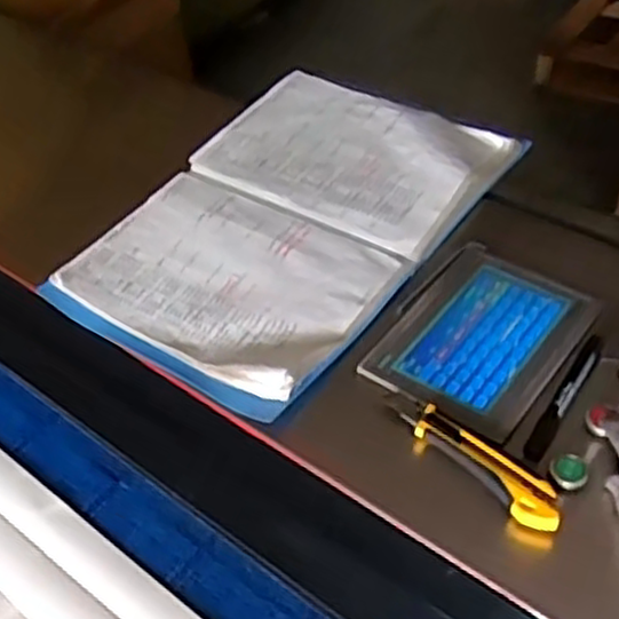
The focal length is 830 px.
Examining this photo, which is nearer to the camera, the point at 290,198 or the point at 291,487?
the point at 291,487

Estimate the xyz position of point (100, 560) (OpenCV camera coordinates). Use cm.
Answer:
(-16.3, 19.5, 63.7)

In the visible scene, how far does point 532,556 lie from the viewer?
0.64m

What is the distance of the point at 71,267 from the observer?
0.85 m

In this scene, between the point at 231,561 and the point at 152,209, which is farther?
the point at 152,209

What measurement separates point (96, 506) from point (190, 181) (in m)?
0.41

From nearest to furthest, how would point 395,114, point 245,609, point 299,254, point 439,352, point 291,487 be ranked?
point 245,609
point 291,487
point 439,352
point 299,254
point 395,114

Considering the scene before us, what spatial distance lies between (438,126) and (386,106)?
0.08 m

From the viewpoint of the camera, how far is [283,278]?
0.82 meters

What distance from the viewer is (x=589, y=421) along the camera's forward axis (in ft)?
2.21

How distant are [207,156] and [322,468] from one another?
0.43 meters

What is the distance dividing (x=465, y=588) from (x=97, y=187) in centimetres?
101.4

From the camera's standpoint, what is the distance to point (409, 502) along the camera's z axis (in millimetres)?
661

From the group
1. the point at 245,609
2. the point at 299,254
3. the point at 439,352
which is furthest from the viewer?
the point at 299,254

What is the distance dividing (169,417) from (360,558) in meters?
0.21

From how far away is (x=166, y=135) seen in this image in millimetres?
1261

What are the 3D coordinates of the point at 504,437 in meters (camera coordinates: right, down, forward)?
(0.154, 0.102, 0.664)

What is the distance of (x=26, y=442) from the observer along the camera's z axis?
718 millimetres

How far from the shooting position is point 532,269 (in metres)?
0.81

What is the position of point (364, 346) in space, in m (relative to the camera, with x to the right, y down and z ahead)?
(0.050, 0.033, 0.753)

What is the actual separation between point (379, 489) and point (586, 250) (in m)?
0.33

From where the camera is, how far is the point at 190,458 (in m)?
0.69

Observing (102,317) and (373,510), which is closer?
(373,510)
